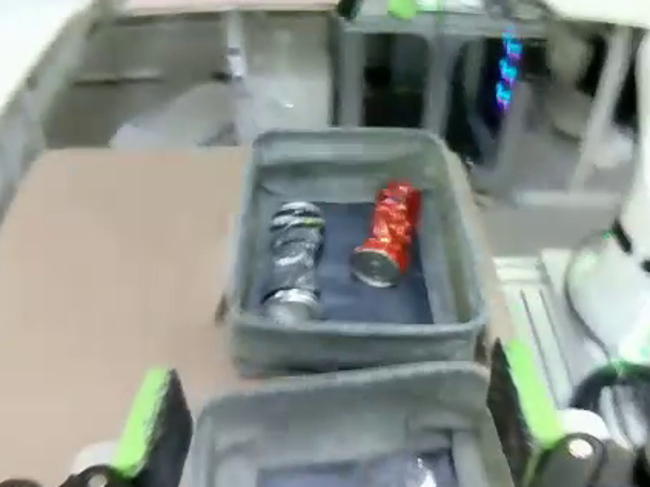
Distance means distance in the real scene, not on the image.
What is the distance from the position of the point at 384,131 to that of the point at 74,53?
262.9cm

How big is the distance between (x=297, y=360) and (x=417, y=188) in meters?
0.29

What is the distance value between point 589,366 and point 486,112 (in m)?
1.41

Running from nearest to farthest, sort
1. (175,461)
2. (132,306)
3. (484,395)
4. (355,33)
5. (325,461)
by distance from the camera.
(175,461), (484,395), (325,461), (132,306), (355,33)

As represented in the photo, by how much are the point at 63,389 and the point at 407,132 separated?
46.0cm

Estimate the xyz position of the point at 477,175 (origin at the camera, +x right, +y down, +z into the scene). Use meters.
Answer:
(0.531, -0.233, 1.884)

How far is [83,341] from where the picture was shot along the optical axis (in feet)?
1.68

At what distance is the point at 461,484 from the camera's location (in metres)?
0.41

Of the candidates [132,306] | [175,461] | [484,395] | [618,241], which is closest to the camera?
[175,461]

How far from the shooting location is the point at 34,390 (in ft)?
1.54

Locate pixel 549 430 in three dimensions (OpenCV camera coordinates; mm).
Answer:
(45, 38, 102)

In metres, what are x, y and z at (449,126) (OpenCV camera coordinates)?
(0.448, -0.417, 1.939)

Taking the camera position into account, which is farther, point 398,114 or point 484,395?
point 398,114

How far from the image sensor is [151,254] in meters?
0.60

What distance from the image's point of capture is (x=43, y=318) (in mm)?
528

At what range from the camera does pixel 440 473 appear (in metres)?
0.42

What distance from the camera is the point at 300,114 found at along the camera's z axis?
68.50 inches

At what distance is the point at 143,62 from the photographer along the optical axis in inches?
106.02

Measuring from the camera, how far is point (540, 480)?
88 mm

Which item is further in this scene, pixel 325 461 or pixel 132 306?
pixel 132 306

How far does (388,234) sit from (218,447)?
0.27m

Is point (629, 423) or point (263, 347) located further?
point (629, 423)

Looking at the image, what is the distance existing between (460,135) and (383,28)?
64.8cm
